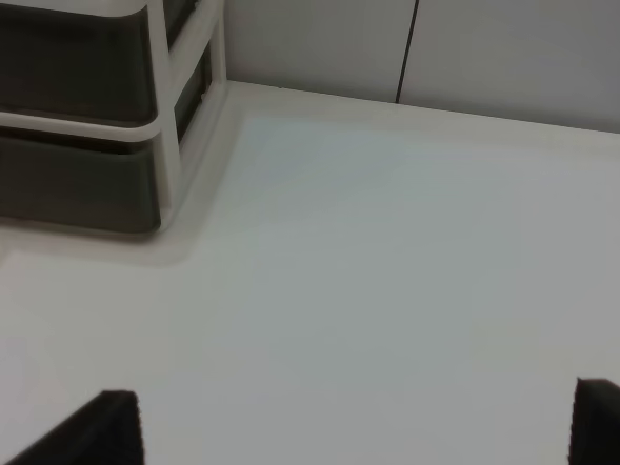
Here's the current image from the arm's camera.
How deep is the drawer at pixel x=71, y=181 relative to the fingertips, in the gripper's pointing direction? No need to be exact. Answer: The drawer at pixel x=71, y=181: 343 mm.
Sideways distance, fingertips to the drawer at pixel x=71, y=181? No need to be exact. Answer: For the drawer at pixel x=71, y=181: 180 mm to the left.
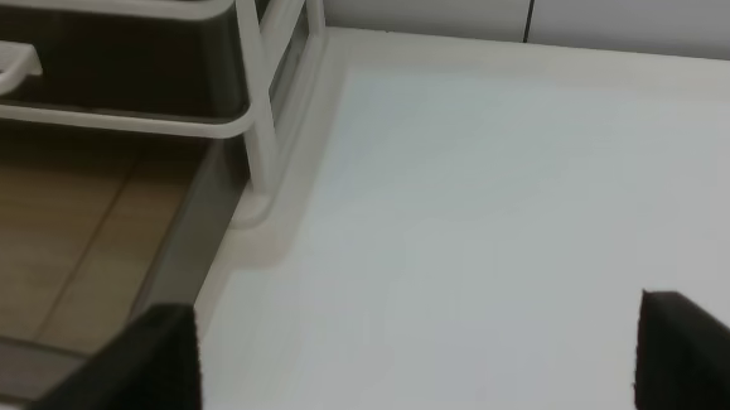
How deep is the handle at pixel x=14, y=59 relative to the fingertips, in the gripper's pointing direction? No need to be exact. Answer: The handle at pixel x=14, y=59: 315 mm.
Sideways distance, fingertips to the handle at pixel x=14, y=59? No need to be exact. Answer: For the handle at pixel x=14, y=59: 202 mm to the left.
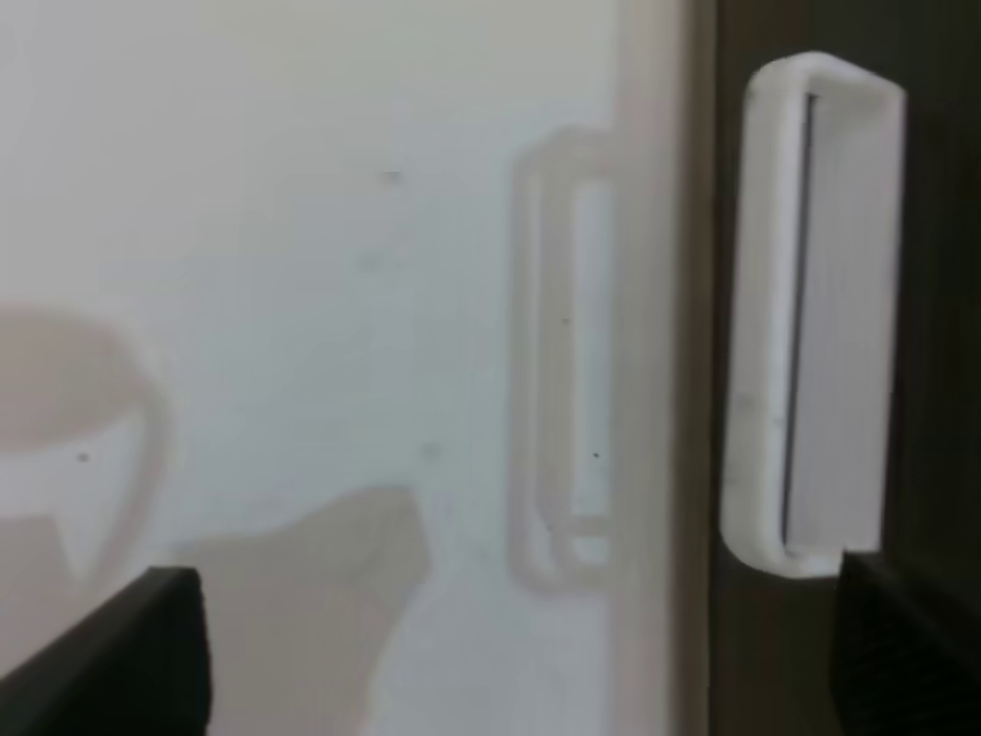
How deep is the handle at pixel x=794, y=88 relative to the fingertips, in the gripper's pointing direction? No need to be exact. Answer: The handle at pixel x=794, y=88: 88 mm.
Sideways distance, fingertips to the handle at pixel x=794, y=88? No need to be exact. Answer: For the handle at pixel x=794, y=88: 58 mm to the right.
